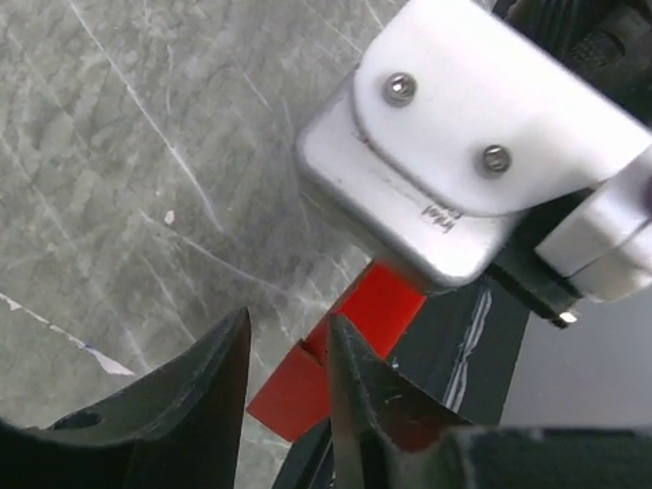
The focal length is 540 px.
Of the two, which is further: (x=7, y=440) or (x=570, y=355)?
(x=570, y=355)

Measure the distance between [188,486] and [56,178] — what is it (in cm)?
23.7

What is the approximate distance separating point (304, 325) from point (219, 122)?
0.454 ft

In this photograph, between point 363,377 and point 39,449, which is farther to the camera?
point 363,377

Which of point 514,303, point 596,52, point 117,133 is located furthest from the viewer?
point 514,303

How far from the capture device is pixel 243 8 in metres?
0.37

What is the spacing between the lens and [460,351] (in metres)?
0.40

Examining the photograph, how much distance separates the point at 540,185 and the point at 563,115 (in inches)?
0.49

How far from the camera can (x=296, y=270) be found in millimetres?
344

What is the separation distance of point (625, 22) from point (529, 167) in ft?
0.24

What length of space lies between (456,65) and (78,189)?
0.24m

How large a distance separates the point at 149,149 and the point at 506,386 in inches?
12.26

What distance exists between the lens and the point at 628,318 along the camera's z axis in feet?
1.74

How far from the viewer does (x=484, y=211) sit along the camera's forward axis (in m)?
0.09

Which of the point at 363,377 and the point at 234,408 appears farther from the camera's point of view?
the point at 234,408

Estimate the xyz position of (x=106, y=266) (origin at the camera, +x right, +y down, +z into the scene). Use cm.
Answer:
(-11.7, 1.2, 28.1)

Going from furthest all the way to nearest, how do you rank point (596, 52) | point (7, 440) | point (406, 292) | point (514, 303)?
point (514, 303), point (406, 292), point (596, 52), point (7, 440)

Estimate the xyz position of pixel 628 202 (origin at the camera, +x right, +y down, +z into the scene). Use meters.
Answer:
(0.040, -0.006, 0.072)

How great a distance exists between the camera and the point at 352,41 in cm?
41.5

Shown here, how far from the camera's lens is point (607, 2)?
0.14 m

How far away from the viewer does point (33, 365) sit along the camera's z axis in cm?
25.3

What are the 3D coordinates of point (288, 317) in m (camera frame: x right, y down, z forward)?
(-0.024, 0.045, 0.333)

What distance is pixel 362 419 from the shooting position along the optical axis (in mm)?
81
